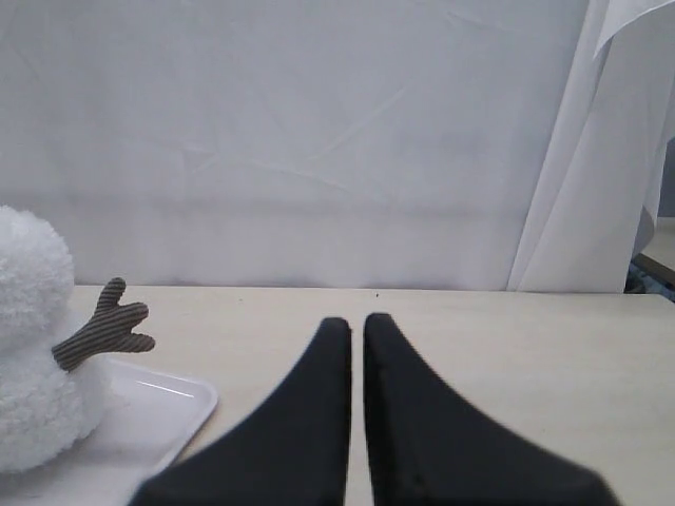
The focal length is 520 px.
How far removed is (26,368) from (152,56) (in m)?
0.406

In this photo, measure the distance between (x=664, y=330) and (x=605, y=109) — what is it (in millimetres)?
308

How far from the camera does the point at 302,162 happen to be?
677 millimetres

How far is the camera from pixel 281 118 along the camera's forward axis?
25.70 inches

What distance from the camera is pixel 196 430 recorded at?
43.9 centimetres

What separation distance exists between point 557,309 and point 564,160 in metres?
0.209

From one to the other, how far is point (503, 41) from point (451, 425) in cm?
66.2

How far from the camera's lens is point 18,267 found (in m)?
0.323

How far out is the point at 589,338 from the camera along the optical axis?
661mm

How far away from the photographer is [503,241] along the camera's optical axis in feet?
2.465

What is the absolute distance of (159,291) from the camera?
2.275 feet

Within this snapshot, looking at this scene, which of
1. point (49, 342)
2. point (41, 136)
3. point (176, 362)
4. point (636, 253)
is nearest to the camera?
point (49, 342)

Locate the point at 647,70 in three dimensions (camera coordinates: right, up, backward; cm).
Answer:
(39.3, 20.5, -66.4)

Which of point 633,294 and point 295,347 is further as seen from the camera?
point 633,294

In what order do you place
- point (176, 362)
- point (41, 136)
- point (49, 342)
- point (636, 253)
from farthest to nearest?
point (636, 253) > point (41, 136) > point (176, 362) > point (49, 342)

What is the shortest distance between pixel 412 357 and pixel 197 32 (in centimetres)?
59.8

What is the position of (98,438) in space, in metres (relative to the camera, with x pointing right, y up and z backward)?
(-0.192, -0.167, -0.424)

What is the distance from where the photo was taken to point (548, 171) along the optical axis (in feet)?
2.327

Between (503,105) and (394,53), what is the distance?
16.0cm

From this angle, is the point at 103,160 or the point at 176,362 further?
the point at 103,160

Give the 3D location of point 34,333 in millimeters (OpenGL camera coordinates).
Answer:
(-192, -65, -333)

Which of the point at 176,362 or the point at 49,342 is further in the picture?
the point at 176,362

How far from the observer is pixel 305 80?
639 mm
